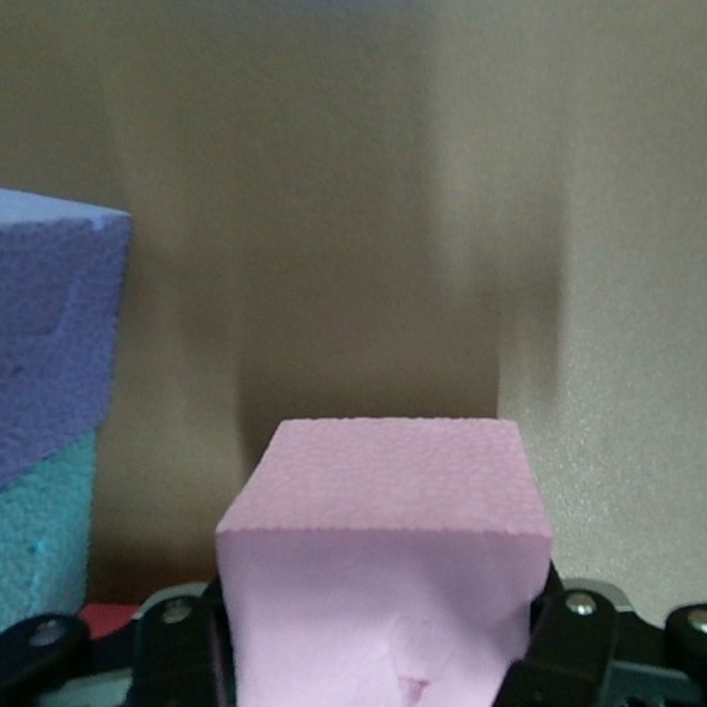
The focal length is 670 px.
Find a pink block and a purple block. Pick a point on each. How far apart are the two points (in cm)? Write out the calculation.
Pink block: at (387, 543), depth ≈ 11.5 cm
Purple block: at (2, 278), depth ≈ 13.0 cm
Gap in the image plane ≈ 9.0 cm
Depth gap = 13.0 − 11.5 = 1.5 cm
Distance = √(gap in the image plane² + depth gap²) = √(9.0² + 1.5²) = 9.1 cm
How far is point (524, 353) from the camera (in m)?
0.184
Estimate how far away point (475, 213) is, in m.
0.178
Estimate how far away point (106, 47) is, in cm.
17.2
